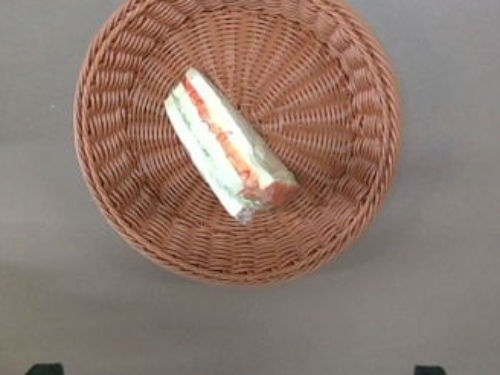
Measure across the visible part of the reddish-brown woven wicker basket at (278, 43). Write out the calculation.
Physical size ≈ 28.9 cm
Edges: (75, 122), (398, 122)
Apparent size = 398 - 75 = 323 px
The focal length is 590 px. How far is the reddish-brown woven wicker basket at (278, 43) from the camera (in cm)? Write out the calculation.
Distance = focal length · physical size / apparent size = 590 · 28.9 / 323 = 52.8 cm
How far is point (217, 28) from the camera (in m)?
0.551
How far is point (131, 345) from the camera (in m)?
0.639
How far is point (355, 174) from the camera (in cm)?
55.8
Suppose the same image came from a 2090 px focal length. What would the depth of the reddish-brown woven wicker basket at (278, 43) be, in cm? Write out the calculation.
Distance = focal length · physical size / apparent size = 2090 · 28.9 / 323 = 187.0 cm
